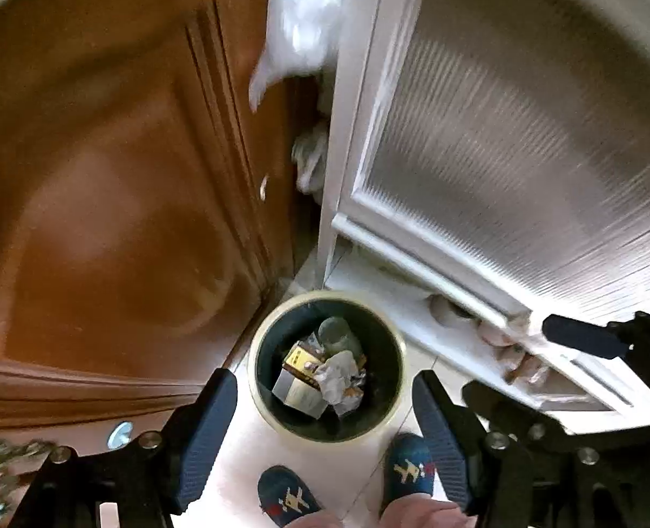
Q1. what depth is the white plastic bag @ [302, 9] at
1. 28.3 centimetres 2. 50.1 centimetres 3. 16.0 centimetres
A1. 3

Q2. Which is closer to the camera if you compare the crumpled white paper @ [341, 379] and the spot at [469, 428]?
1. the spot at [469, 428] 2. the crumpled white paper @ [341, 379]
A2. 1

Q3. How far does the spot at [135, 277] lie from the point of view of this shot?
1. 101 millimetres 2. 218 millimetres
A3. 2

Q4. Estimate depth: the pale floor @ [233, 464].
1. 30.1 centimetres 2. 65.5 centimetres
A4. 2

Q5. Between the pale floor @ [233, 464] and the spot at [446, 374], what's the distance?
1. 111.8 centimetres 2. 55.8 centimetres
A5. 2

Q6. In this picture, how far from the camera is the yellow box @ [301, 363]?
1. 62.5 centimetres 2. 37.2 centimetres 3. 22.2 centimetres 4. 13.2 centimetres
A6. 1

